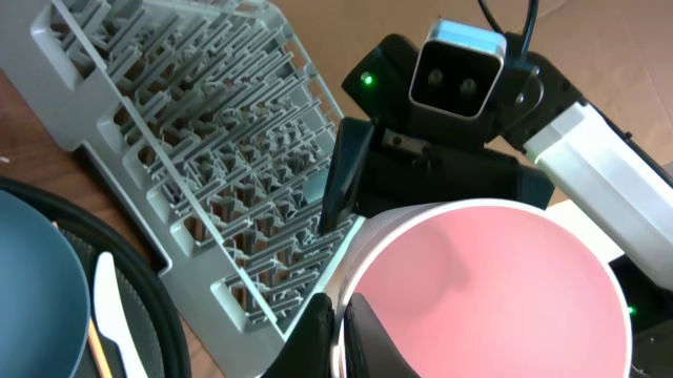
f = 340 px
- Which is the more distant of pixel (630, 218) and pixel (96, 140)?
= pixel (96, 140)
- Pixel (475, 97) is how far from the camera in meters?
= 0.19
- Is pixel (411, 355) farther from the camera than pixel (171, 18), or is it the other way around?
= pixel (171, 18)
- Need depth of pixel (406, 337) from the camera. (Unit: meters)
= 0.13
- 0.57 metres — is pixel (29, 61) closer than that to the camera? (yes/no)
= Yes
